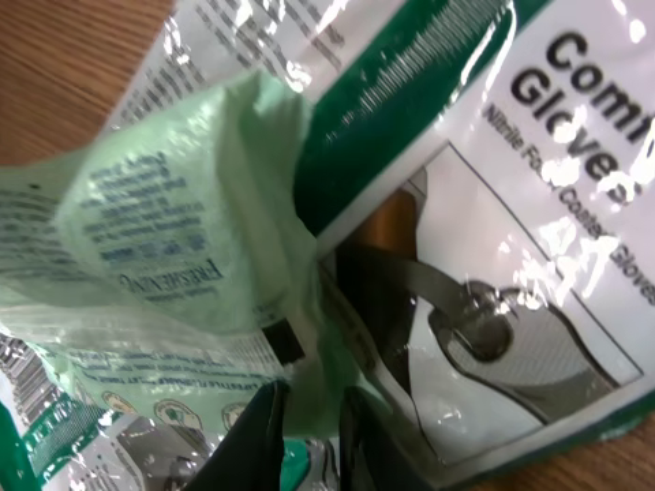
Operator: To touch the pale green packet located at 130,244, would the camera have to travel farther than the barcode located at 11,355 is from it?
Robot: no
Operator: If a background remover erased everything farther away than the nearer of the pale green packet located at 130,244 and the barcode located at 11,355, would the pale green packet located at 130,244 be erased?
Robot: no
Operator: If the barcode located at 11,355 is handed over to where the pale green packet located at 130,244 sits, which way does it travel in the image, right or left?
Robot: right
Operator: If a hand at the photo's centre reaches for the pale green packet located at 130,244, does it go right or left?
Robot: left
